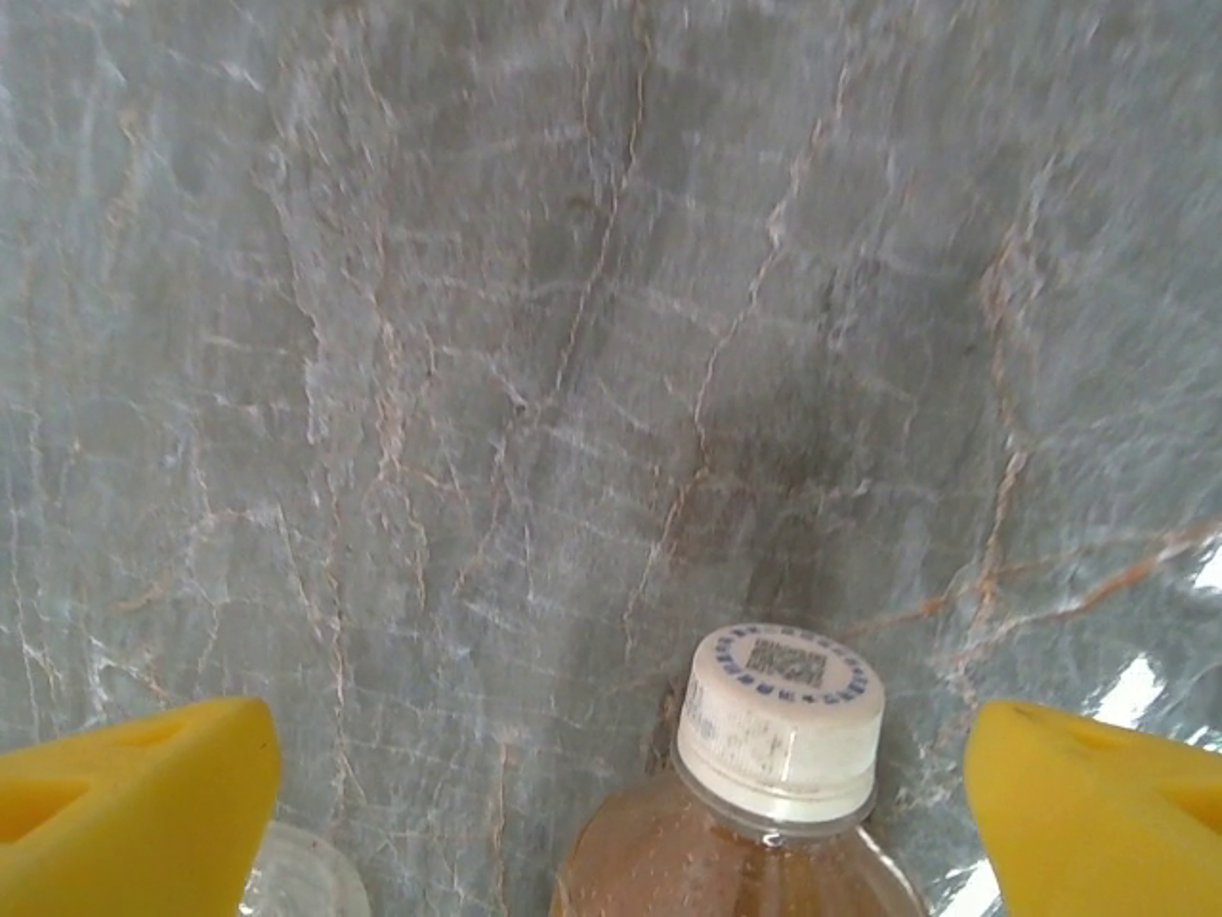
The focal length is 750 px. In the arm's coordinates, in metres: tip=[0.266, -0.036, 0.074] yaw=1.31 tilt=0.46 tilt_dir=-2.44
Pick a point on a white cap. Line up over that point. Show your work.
White cap: pixel (781, 717)
Going straight down, the gripper lands at: (693, 632)
Offset right in the picture: about 0.018 m
Offset up in the picture: about -0.004 m
Picture right, in the arm's axes = (cos(yaw), sin(yaw)) = (cos(1.31), sin(1.31)) = (0.258, 0.966)
Picture up, in the arm's axes = (-sin(yaw), cos(yaw)) = (-0.966, 0.258)
Move = offset right * picture right + offset up * picture up = 0.018 * (0.258, 0.966) + (-0.004) * (-0.966, 0.258) = (0.009, 0.016) m
New position = tip + move = (0.266, -0.036) + (0.009, 0.016) = (0.275, -0.020) m
Length of the move = sqrt(0.009^2 + 0.016^2) = 0.018 m
Lined up before the move (within 0.02 m)? 0.018 < 0.02, so yes
